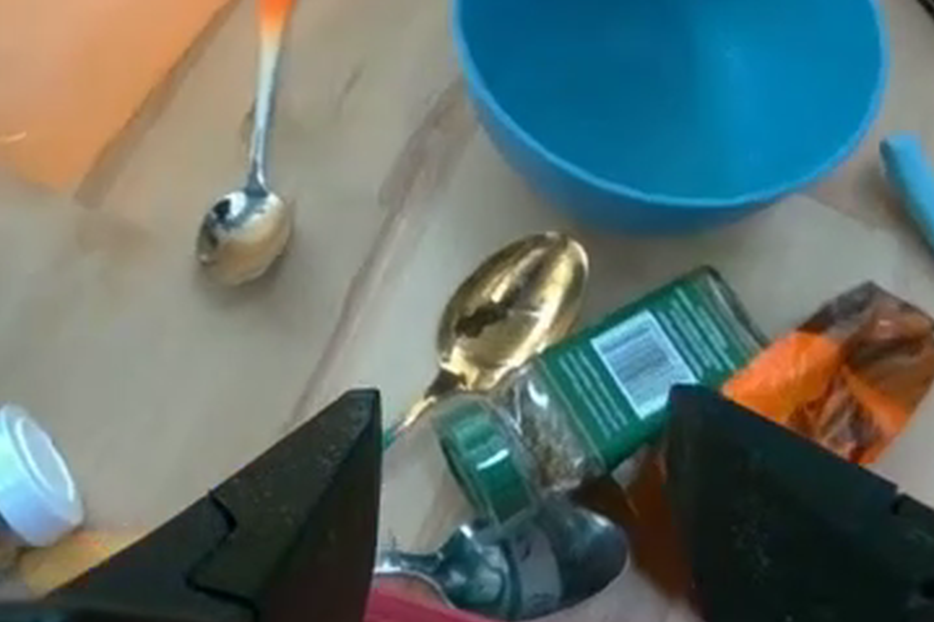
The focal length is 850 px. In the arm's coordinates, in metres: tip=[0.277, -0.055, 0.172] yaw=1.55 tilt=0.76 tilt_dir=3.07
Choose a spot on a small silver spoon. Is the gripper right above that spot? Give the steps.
Small silver spoon: at (513, 576)
Where the gripper would land: (452, 550)
Gap right in the image ≈ 0.018 m
Gap up in the image ≈ -0.009 m
Image right, in the arm's axes = (cos(yaw), sin(yaw)) = (cos(1.55), sin(1.55)) = (0.021, 1.000)
Image up, in the arm's axes = (-sin(yaw), cos(yaw)) = (-1.000, 0.021)
Move = gap right * image right + gap up * image up = 0.018 * (0.021, 1.000) + (-0.009) * (-1.000, 0.021) = (0.009, 0.018) m
Goal = tip + move = (0.277, -0.055) + (0.009, 0.018) = (0.286, -0.037) m
Distance to move = sqrt(0.009^2 + 0.018^2) = 0.02012 m
Lined up (within 0.02 m)? 0.02012 >= 0.02, so no
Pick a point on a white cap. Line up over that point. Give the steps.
White cap: at (16, 461)
Where the gripper would land: (452, 550)
Gap right in the image ≈ -0.131 m
Gap up in the image ≈ 0.020 m
Image right, in the arm's axes = (cos(yaw), sin(yaw)) = (cos(1.55), sin(1.55)) = (0.021, 1.000)
Image up, in the arm's axes = (-sin(yaw), cos(yaw)) = (-1.000, 0.021)
Move = gap right * image right + gap up * image up = -0.131 * (0.021, 1.000) + 0.020 * (-1.000, 0.021) = (-0.023, -0.131) m
Goal = tip + move = (0.277, -0.055) + (-0.023, -0.131) = (0.254, -0.186) m
Distance to move = sqrt((-0.023)^2 + (-0.131)^2) = 0.133 m
Lined up to begin with (within 0.02 m)? 0.133 >= 0.02, so no
